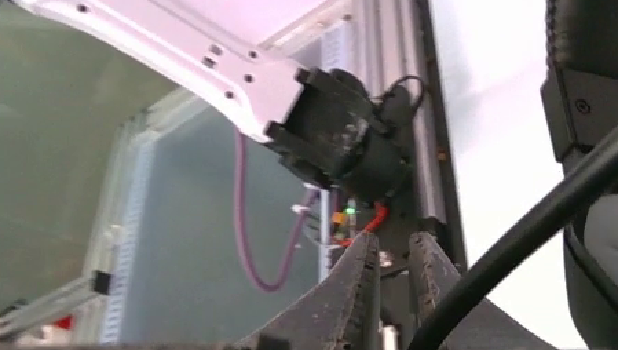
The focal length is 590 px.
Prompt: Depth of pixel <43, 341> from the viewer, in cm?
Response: About 89.9 cm from the camera.

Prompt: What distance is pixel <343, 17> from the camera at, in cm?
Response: 74.5 cm.

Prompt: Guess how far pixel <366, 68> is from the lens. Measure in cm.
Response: I'd estimate 66.5 cm.

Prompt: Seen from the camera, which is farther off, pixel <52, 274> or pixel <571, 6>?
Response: It would be pixel <52, 274>.

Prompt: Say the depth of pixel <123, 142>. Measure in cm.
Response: I'd say 103.6 cm.

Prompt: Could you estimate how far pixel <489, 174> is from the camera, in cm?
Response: That's 48.9 cm.

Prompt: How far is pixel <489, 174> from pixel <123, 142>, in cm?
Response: That's roughly 71.4 cm.

